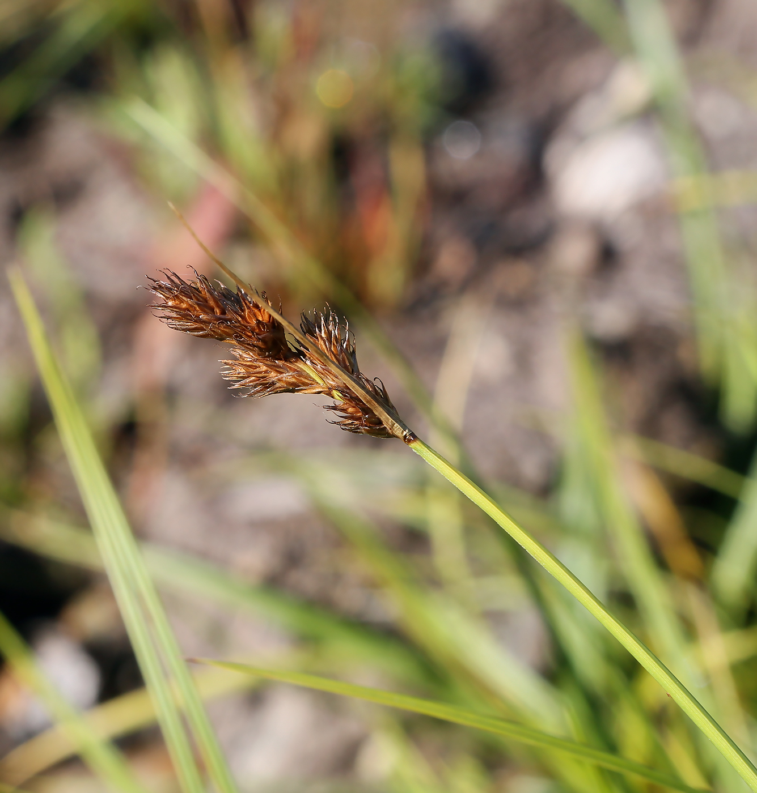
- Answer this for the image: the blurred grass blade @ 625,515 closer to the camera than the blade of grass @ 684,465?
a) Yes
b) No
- a
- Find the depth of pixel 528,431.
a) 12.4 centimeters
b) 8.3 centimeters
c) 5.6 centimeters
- a
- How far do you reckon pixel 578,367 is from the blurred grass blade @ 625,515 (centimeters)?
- 1.7 centimeters
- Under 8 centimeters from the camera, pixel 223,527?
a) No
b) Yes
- a
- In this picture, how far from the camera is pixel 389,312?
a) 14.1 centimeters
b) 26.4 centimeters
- a
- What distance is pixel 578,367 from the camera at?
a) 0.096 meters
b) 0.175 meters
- a
